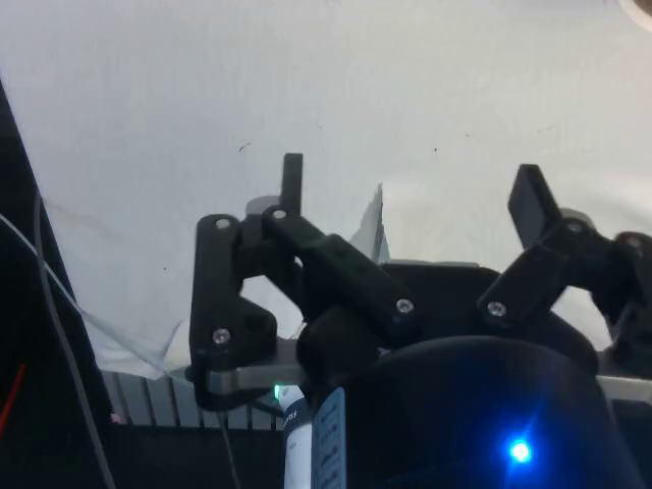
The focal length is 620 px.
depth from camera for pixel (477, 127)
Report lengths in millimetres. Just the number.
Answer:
621
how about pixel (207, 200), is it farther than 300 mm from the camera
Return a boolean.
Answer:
true
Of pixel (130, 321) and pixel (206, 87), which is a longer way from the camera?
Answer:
pixel (130, 321)
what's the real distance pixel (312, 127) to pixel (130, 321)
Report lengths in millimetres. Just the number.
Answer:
414
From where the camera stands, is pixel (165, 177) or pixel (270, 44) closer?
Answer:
pixel (270, 44)
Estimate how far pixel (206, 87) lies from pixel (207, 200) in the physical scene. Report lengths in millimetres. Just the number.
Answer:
144
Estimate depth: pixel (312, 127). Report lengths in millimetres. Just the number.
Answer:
625
